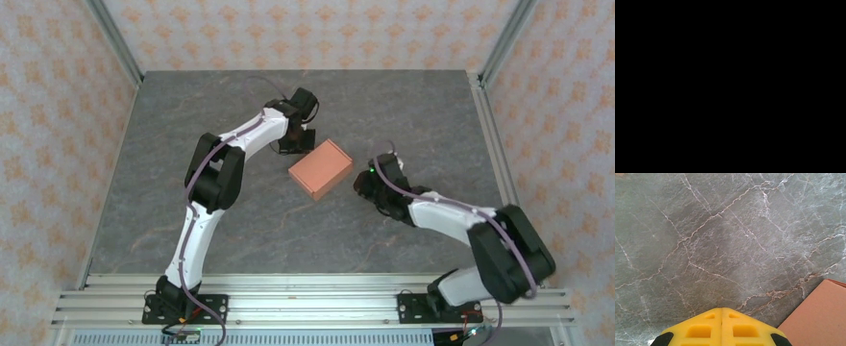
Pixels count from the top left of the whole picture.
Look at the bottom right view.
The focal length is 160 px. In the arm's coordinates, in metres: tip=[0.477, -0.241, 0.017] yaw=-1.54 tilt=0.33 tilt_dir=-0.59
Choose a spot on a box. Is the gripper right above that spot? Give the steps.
Box: pixel (822, 322)
Where the gripper would land: (721, 315)
Gap right in the image ≈ 0.056 m
Gap up in the image ≈ -0.002 m
Image right, in the arm's axes = (cos(yaw), sin(yaw)) = (cos(-1.54), sin(-1.54)) = (0.031, -1.000)
Image up, in the arm's axes = (-sin(yaw), cos(yaw)) = (1.000, 0.031)
Move = gap right × image right + gap up × image up = 0.056 × (0.031, -1.000) + (-0.002) × (1.000, 0.031) = (0.000, -0.056) m
Goal = tip + move = (0.477, -0.241) + (0.000, -0.056) = (0.477, -0.297) m
Distance to move = √(0.000² + (-0.056)²) = 0.056 m
Lined up (within 0.02 m)? 0.056 ≥ 0.02, so no
